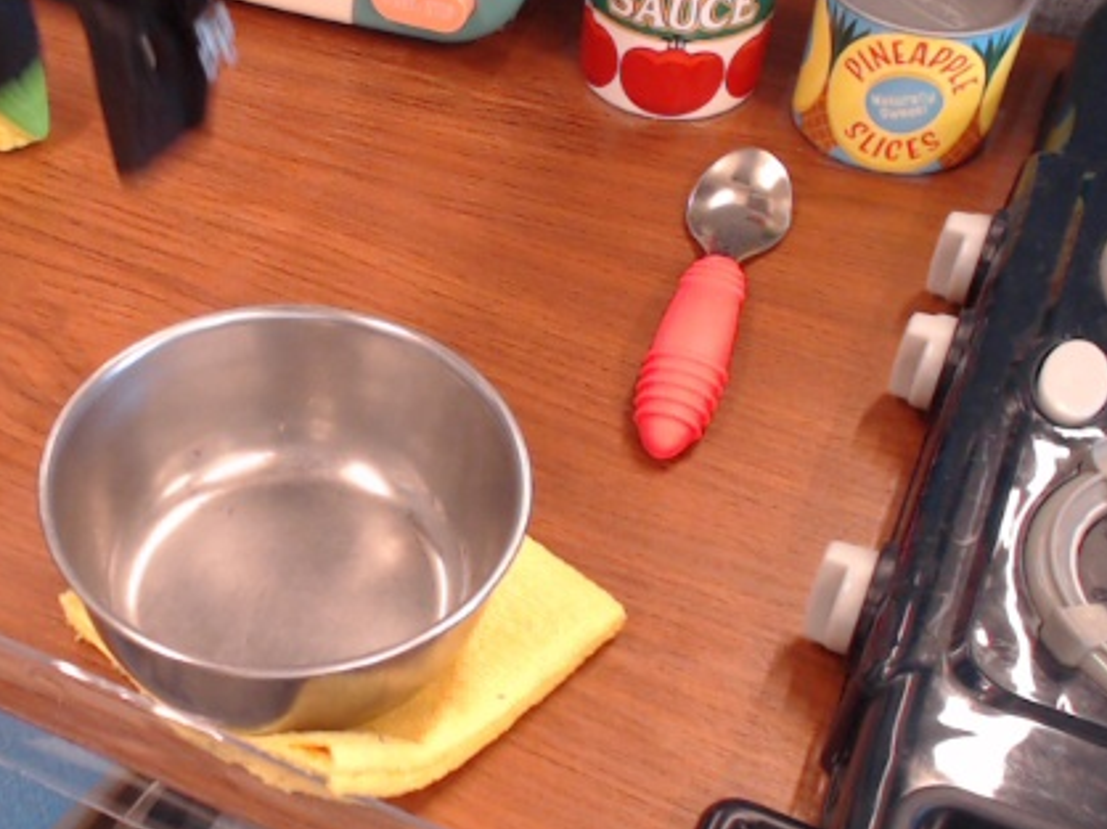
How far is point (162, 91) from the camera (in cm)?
37.8
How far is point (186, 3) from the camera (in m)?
0.35
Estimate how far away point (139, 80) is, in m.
0.36
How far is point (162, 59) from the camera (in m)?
0.36
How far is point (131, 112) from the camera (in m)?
0.36
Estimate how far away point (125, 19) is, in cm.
34.8
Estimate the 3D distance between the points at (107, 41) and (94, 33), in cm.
0.4
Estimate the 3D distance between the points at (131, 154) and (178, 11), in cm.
4.1
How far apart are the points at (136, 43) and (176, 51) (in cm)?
1.0
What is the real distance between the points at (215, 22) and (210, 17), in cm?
0.2
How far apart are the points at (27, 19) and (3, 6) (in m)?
0.01
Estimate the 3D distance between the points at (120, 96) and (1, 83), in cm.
6.8
